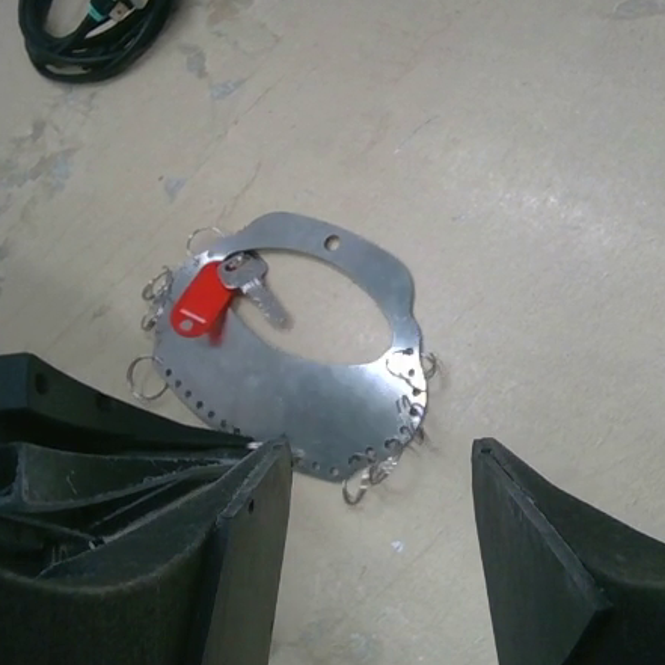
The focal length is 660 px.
The silver key at (243, 272) sits 229mm from the gripper's fingertips.
The red-tagged key at (202, 303) sits 224mm from the gripper's fingertips.
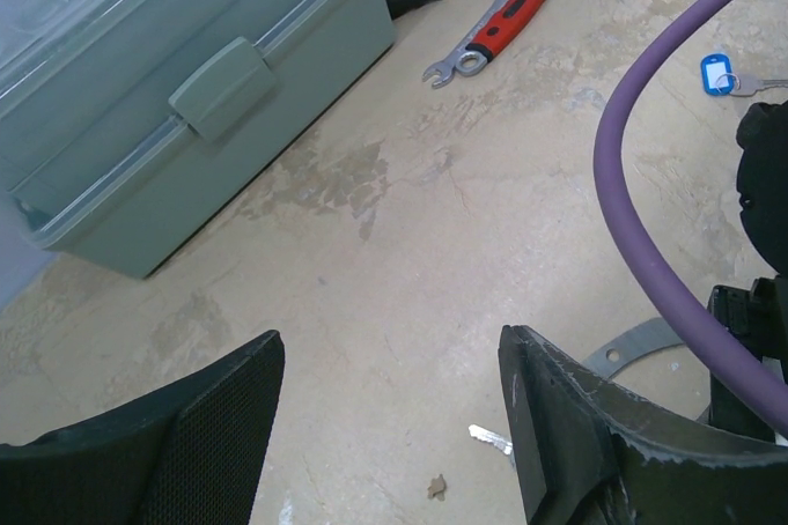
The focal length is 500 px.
The wrench at (443, 68) sits 445mm from the gripper's fingertips.
The blue tag at (715, 65) sits 428mm from the gripper's fingertips.
